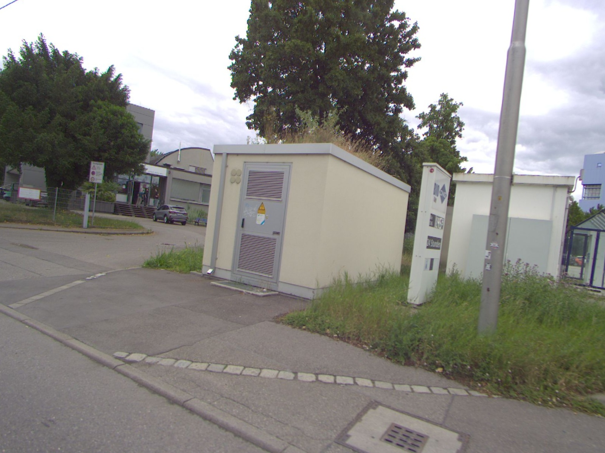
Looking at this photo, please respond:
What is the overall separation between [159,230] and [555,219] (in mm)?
22918

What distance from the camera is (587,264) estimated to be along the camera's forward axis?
53.5ft

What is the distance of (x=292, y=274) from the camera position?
23.4 ft

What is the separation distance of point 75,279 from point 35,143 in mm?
13667

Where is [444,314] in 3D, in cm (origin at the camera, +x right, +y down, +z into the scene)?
(182, 108, 466)

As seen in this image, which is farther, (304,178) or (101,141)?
(101,141)

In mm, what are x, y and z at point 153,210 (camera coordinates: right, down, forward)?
(-15238, -1565, 39338)

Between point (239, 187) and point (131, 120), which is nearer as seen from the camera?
point (239, 187)

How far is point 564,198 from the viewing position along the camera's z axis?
29.2 feet

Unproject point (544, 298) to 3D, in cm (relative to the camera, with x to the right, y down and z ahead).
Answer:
(378, 109, 561)

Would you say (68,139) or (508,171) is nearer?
(508,171)

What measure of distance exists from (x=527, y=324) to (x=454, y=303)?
1104mm

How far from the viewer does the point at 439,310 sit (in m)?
5.06

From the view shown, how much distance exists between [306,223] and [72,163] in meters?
16.6

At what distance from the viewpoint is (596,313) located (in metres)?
5.46

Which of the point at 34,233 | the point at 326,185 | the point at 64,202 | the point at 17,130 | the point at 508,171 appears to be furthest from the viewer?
the point at 64,202

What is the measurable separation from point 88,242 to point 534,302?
14.4 m

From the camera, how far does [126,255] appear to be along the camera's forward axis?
11.9 m

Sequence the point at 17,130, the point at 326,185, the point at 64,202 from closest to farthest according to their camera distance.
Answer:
1. the point at 326,185
2. the point at 17,130
3. the point at 64,202

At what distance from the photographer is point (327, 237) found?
7078 millimetres

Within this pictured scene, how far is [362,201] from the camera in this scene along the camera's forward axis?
824 cm

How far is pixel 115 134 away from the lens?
20299 mm

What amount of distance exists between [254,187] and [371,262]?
10.9 ft
